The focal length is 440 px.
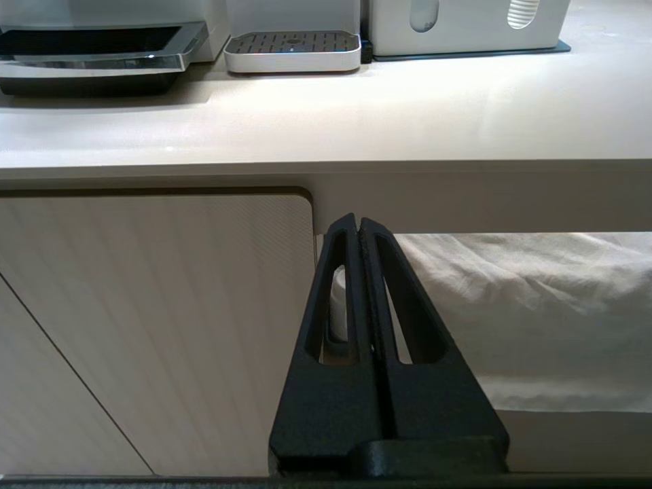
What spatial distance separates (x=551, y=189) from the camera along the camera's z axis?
467 millimetres

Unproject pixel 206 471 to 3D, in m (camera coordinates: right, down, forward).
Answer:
(-0.280, 0.528, 1.014)

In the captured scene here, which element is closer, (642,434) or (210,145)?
(210,145)

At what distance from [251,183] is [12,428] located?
842 mm

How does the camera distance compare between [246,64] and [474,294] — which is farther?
[474,294]

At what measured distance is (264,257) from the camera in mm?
525

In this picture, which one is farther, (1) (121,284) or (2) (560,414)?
(2) (560,414)

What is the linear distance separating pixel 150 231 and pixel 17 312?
11.23 inches

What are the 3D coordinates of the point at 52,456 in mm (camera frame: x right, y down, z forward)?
(-628, 486, 991)

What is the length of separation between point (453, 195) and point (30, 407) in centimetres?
85.7

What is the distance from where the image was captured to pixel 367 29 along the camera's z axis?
2.163 ft

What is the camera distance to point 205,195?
1.523ft

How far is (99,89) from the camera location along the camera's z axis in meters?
0.560

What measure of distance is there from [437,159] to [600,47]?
1.419ft

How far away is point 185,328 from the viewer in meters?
0.628

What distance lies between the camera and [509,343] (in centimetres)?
79.4

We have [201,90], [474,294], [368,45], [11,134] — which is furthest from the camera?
[474,294]

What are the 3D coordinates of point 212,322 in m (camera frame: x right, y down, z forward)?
(-0.160, 0.110, 0.617)

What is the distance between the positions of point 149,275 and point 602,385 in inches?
30.96

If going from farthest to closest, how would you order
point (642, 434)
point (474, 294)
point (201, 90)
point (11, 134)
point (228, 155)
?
point (642, 434)
point (474, 294)
point (201, 90)
point (11, 134)
point (228, 155)

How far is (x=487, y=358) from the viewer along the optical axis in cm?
80.6

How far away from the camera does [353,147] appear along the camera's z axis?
464mm

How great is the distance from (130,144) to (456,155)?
34.9 cm
